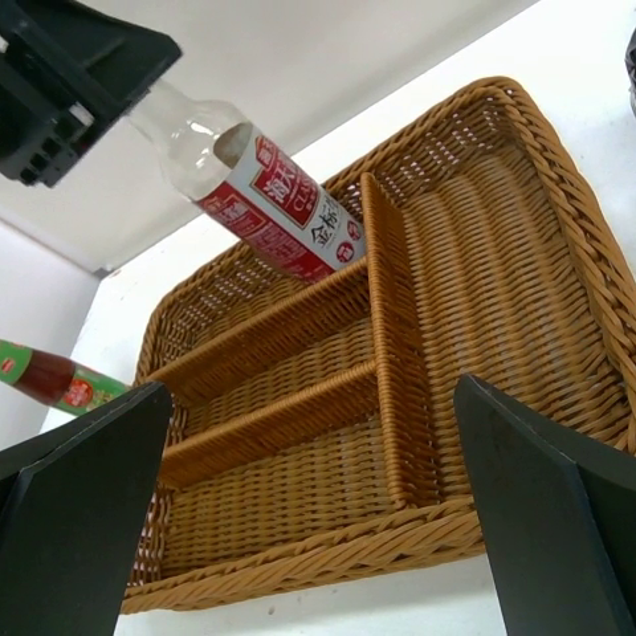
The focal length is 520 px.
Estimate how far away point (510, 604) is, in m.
0.106
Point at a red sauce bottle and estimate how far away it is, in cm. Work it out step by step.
Location: (51, 378)
Endpoints: (26, 394), (44, 353)
Apparent span = √((44 - 26)² + (394 - 353)²) = 45 px
True span ≈ 4.4 cm
Distance = focal length × true span / apparent span = 520 × 4.4 / 45 = 50.8 cm
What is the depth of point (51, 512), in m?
0.086
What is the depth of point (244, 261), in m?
0.482
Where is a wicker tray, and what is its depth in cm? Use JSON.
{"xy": [528, 298], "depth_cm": 31.2}
